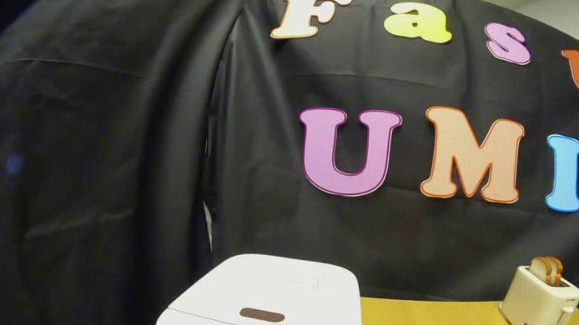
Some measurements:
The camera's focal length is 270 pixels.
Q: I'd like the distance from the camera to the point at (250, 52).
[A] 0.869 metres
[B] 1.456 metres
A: A
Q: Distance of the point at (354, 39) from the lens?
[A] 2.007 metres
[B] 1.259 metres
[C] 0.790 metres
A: C
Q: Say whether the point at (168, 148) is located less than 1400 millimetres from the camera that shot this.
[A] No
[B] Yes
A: B
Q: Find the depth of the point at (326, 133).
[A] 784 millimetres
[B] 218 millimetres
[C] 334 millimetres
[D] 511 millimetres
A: A
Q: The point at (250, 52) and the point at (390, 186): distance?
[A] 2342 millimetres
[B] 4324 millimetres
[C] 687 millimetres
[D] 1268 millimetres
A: C
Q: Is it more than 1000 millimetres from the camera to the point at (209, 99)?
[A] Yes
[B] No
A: B
